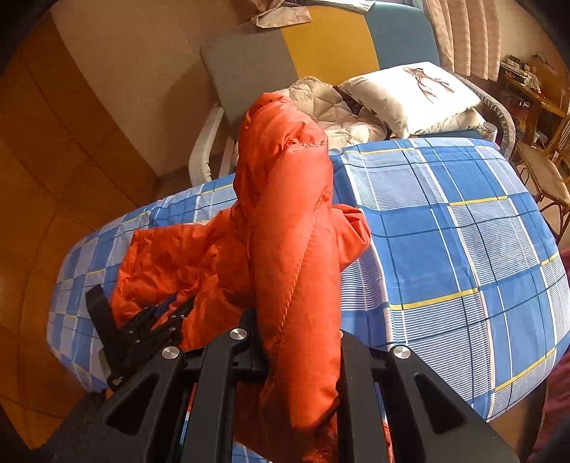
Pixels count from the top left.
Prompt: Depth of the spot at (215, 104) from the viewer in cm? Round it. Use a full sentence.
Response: Looking through the camera, the spot at (215, 104) is about 89 cm away.

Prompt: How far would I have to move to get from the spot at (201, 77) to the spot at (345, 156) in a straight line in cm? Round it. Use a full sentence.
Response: The spot at (201, 77) and the spot at (345, 156) are 112 cm apart.

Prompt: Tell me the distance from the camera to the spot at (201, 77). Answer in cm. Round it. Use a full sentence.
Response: In this image, the depth of the spot at (201, 77) is roughly 96 cm.

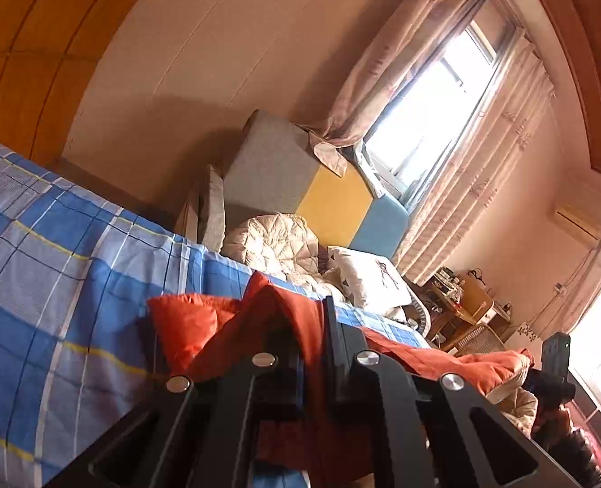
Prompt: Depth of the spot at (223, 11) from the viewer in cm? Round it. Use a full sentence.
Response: Looking through the camera, the spot at (223, 11) is about 97 cm away.

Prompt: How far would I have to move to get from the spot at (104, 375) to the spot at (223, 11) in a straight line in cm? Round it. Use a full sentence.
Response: The spot at (104, 375) and the spot at (223, 11) are 150 cm apart.

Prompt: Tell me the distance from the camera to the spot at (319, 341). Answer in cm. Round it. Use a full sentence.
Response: In this image, the depth of the spot at (319, 341) is roughly 10 cm.

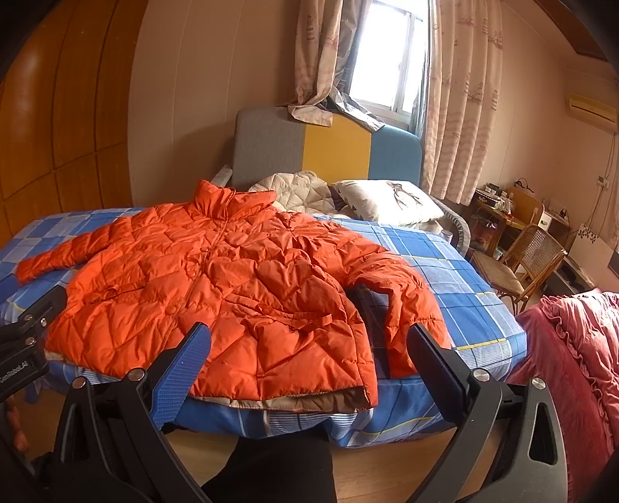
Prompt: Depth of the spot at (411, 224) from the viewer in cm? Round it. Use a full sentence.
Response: Looking through the camera, the spot at (411, 224) is about 102 cm away.

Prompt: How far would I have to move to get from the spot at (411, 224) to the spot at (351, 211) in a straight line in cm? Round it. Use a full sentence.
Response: The spot at (411, 224) and the spot at (351, 211) are 28 cm apart.

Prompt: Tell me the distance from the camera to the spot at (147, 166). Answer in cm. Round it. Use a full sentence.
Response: In this image, the depth of the spot at (147, 166) is roughly 134 cm.

